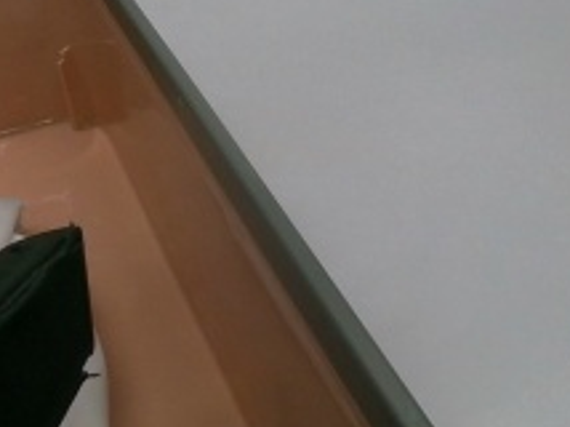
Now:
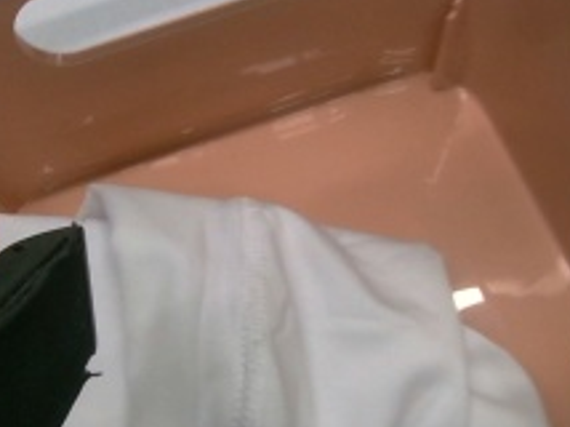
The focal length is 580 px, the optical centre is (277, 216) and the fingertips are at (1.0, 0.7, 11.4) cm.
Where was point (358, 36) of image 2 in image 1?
[0, 82]
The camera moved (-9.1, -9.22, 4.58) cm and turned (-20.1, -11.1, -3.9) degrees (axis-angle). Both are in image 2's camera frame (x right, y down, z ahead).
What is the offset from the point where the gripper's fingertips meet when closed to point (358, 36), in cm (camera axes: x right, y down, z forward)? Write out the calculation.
Same point in image 1: (0, 82)
Lens distortion: small
Without the rotation = (0, 82) rotated by (20.1, 11.1, 3.9) degrees = (114, -160)
Shift in x = 114 - 358 = -244 px
Pixels from centre = 114 - 277 = -163 px
Depth = (focal length * move right - pixels from centre * move ahead) / shift = (580 * (-9.1) - (-163) * 4.58) / (-244) = (-5278 - (-746.54)) / (-244) = -4531.46 / (-244) = 18.6 cm
Right of the camera = (x - centre x) * depth / focal length = (358 - 277) * 18.6 / 580 = 2.6 cm
Down from the camera = (y - centre y) * depth / focal length = (36 - 216) * 18.6 / 580 = -5.8 cm
From the fingertips = (right, down, depth) - fingertips = (2.6, -5.8, 18.6) - (1.0, 0.7, 11.4) = (1.6, -6.5, 7.2) cm
Between the fingers? no
